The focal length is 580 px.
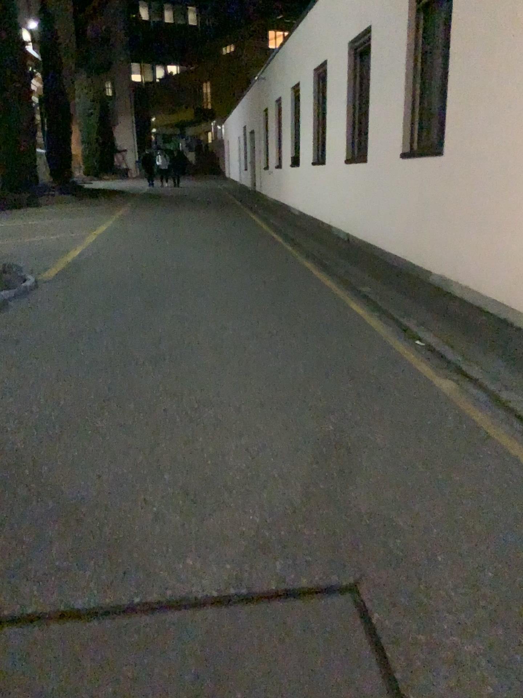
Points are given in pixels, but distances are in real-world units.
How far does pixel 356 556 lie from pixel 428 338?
272 cm

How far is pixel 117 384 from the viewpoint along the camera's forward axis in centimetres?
363

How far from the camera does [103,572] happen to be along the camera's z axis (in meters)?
2.02

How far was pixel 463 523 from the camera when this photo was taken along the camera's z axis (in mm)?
2289

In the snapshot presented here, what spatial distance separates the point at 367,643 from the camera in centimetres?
173

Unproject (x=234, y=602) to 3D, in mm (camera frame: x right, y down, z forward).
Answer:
(-85, 852, 1886)

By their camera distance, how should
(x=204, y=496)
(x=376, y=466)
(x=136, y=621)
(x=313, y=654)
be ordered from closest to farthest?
(x=313, y=654), (x=136, y=621), (x=204, y=496), (x=376, y=466)

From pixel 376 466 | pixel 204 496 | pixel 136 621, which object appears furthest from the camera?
pixel 376 466

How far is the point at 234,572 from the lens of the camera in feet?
6.63

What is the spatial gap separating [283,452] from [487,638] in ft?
4.21

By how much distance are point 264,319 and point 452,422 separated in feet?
7.19

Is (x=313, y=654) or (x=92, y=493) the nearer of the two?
(x=313, y=654)

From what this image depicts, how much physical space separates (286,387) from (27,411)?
1526 mm

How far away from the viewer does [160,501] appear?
95.6 inches

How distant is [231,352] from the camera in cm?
423

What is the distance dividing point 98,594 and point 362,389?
212 centimetres

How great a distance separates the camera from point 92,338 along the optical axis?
4477 millimetres

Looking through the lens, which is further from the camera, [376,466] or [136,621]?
[376,466]

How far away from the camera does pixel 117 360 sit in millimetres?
4043

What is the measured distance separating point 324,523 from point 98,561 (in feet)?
2.84

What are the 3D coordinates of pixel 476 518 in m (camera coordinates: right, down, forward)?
(0.87, 0.71, 2.32)

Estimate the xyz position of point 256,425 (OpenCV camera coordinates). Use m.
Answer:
(-0.02, 0.46, 3.13)

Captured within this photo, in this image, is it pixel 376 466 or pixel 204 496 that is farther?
pixel 376 466
